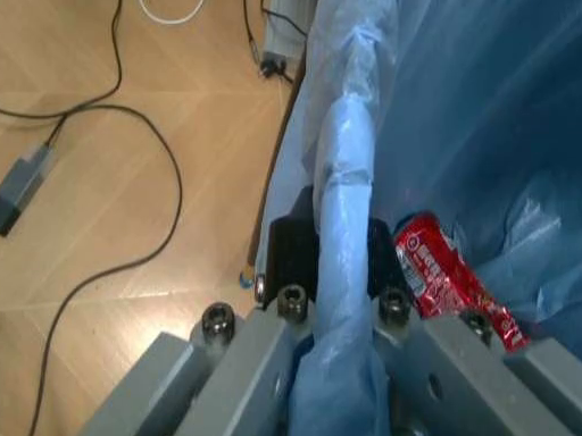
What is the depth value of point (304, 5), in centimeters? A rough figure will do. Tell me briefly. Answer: Its depth is about 105 centimeters.
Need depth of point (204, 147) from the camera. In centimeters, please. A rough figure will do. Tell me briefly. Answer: Approximately 94 centimeters.
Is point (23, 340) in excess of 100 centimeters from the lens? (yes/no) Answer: No
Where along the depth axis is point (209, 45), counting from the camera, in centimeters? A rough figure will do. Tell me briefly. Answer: Looks like 102 centimeters.
